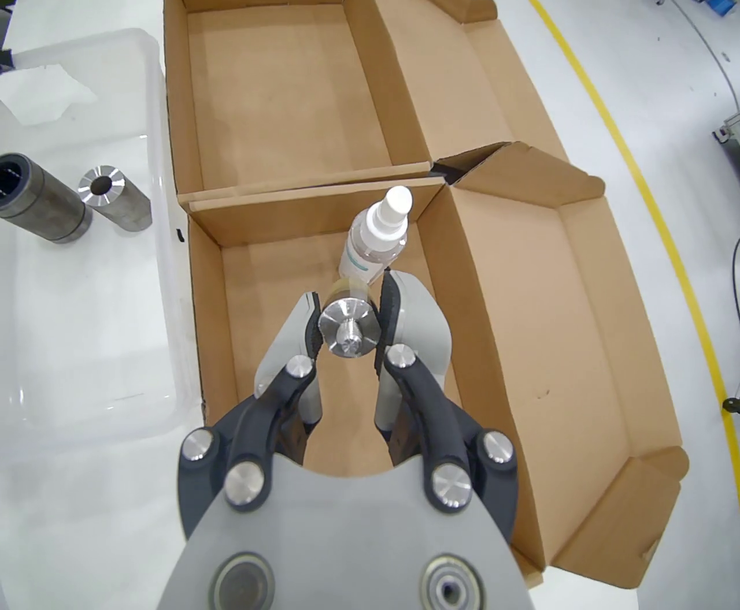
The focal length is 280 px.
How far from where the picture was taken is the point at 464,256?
23.8 cm

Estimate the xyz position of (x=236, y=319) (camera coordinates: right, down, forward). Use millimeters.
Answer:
(-119, 24, 255)

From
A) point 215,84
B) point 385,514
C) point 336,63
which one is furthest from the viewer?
point 336,63

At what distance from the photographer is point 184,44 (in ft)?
0.944

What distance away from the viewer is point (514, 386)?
0.218 metres

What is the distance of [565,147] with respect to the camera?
1.215m

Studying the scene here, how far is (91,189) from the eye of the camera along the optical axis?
0.214 meters

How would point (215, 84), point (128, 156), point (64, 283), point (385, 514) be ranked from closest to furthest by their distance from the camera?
point (385, 514)
point (64, 283)
point (128, 156)
point (215, 84)

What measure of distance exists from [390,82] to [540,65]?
166.8 centimetres

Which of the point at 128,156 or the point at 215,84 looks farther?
the point at 215,84

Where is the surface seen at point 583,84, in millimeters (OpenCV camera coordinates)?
(1192, -1138, 1368)

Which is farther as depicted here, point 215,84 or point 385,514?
point 215,84

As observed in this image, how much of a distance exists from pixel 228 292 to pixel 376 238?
0.545 ft

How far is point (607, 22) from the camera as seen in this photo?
1639mm

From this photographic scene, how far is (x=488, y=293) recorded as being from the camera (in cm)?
22.8

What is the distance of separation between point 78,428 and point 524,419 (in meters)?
0.379

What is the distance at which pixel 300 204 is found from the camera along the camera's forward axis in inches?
8.94

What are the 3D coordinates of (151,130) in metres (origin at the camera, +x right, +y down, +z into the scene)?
(-0.148, -0.114, 0.183)

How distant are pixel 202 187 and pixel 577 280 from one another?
43.7cm

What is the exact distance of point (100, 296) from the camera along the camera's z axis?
24.5 cm

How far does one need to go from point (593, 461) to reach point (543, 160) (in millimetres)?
294

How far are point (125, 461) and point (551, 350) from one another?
398mm

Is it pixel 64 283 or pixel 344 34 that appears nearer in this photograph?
pixel 64 283
